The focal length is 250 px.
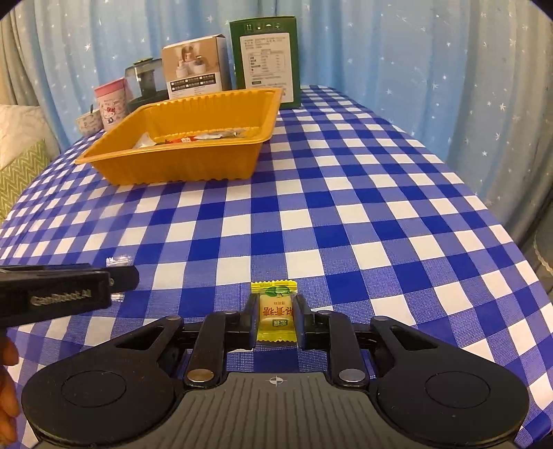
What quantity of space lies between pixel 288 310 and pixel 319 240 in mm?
98

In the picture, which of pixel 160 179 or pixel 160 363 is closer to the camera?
pixel 160 363

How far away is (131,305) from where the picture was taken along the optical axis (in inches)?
7.13

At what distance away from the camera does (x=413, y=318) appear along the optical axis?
0.158 metres

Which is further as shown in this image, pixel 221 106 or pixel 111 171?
pixel 221 106

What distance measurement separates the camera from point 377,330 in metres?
0.079

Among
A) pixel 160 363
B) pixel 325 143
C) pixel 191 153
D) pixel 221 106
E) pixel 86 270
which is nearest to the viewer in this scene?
pixel 160 363

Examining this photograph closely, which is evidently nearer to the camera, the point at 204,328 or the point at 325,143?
the point at 204,328

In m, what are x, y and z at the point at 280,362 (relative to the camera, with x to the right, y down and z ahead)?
(0.003, 0.076, 0.146)

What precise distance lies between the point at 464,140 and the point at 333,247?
2.911ft

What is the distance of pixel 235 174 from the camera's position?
0.962 ft

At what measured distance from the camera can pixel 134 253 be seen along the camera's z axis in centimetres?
22.3

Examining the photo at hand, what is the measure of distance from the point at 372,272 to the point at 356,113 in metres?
0.385

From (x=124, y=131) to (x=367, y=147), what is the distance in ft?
1.269

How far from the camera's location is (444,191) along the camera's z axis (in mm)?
262

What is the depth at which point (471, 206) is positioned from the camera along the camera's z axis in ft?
0.782

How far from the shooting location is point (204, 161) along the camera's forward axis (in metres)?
0.274

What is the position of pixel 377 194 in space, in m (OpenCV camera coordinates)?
(0.110, -0.049, 0.263)

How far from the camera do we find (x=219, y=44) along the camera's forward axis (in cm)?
44.4

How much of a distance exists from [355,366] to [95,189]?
1.375 feet

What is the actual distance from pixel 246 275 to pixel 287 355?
0.073 meters

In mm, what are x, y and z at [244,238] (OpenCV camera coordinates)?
(-28, 0, 229)

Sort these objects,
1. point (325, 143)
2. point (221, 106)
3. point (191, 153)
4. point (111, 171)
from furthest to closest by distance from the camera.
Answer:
point (221, 106)
point (325, 143)
point (111, 171)
point (191, 153)
